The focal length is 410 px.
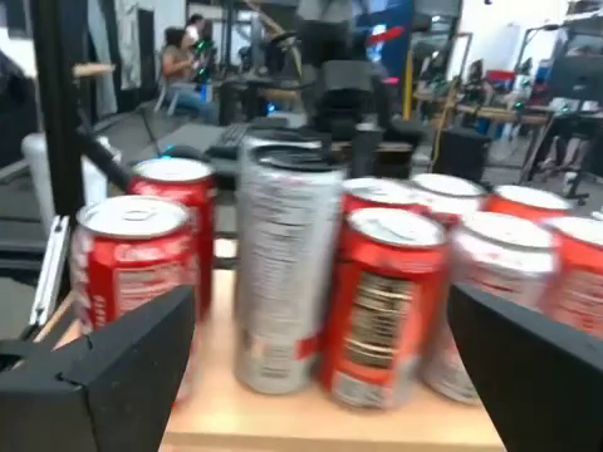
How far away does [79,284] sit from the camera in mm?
200

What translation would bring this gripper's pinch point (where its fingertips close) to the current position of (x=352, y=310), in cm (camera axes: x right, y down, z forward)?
(2.3, 3.1, 13.4)

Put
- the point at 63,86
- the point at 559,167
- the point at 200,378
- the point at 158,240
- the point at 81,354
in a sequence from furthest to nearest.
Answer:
the point at 559,167
the point at 63,86
the point at 200,378
the point at 158,240
the point at 81,354

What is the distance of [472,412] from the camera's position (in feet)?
0.91

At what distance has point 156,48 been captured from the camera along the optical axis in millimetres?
4556

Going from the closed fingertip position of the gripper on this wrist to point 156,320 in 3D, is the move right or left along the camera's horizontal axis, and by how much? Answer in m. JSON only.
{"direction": "left", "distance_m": 0.036}

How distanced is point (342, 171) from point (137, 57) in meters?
5.20

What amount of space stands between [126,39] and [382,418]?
207.01 inches

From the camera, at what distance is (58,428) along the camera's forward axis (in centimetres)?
5.2

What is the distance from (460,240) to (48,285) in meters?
0.53

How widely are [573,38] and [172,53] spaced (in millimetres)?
4340

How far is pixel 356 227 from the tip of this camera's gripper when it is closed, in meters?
0.13

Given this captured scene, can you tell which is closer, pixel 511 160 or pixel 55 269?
pixel 55 269

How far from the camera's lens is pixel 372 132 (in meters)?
0.44

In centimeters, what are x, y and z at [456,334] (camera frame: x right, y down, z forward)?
(3.9, 2.7, 10.4)

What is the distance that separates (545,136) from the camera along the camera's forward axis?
4414mm

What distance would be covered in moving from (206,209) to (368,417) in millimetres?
180

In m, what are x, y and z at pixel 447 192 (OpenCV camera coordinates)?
(0.117, -0.027, 0.328)

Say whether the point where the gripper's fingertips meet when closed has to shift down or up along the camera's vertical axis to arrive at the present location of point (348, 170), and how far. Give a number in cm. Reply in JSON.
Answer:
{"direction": "up", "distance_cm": 8.0}

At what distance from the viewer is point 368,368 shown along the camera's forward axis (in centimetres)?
25.0

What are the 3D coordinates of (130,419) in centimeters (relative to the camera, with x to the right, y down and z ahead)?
(-3.1, 3.5, 7.1)

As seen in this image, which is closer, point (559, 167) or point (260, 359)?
point (260, 359)

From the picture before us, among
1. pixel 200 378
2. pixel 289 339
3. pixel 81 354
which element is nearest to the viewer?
pixel 81 354

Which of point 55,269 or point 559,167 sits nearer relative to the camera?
point 55,269

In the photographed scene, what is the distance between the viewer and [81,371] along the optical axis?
0.06 metres

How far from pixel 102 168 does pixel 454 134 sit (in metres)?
4.50

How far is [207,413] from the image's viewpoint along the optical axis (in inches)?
9.78
